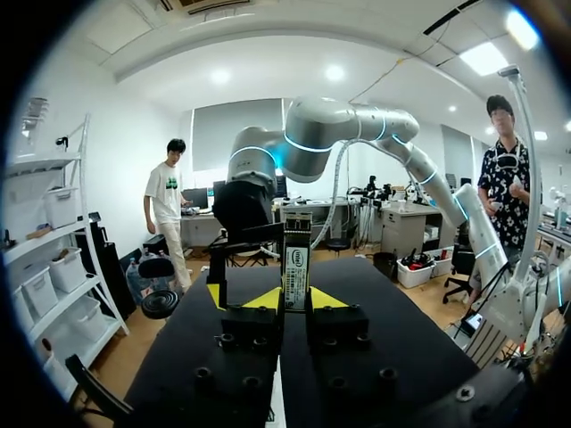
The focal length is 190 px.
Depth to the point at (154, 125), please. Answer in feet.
6.7 feet
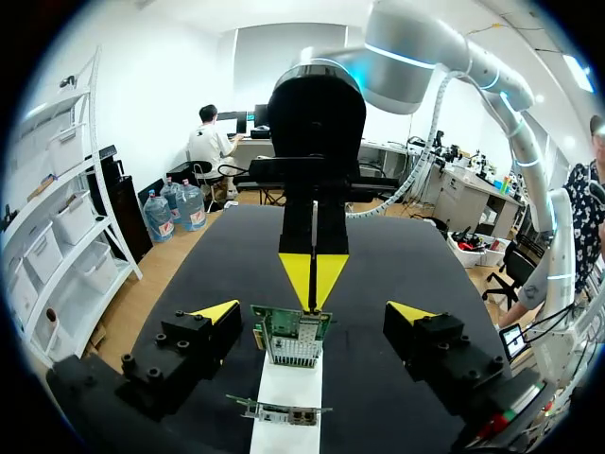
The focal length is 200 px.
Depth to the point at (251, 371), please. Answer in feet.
0.7 feet
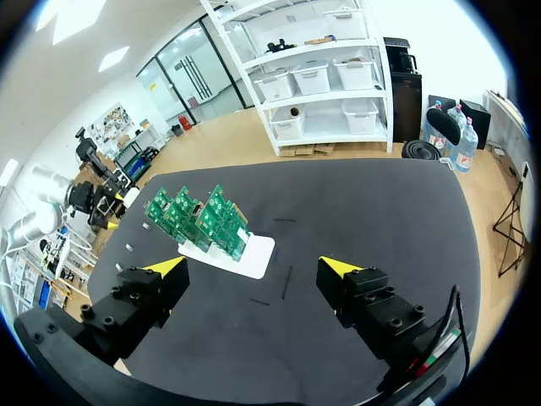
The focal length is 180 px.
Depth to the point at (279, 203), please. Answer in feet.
1.2 feet
